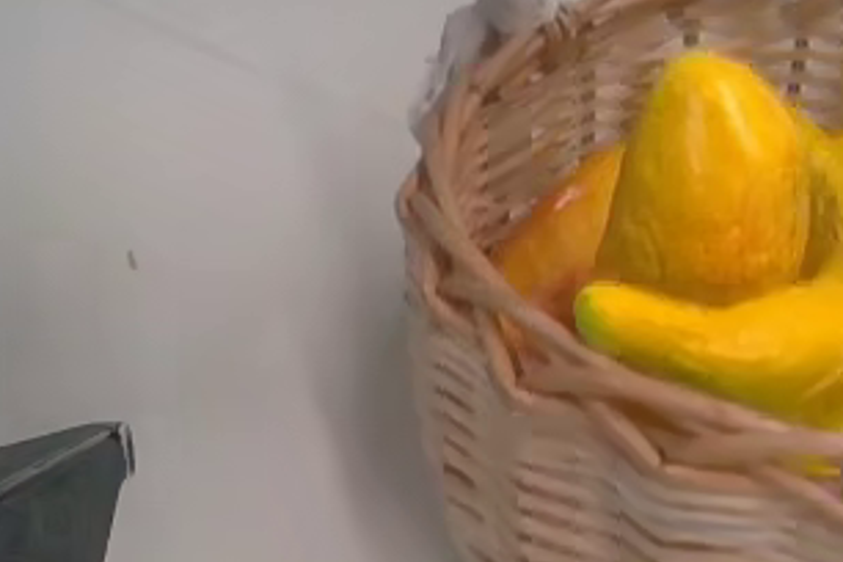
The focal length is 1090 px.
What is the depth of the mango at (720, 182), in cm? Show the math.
Actual span ≈ 4.2 cm
Endpoints: (626, 157), (807, 206)
Apparent span = sqrt((807 - 626)^2 + (206 - 157)^2) = 188 px
Depth = focal length * actual span / apparent span = 1090 * 4.2 / 188 = 24.4 cm
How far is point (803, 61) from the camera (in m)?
0.32
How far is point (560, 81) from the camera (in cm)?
31.4
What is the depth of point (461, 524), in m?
0.26
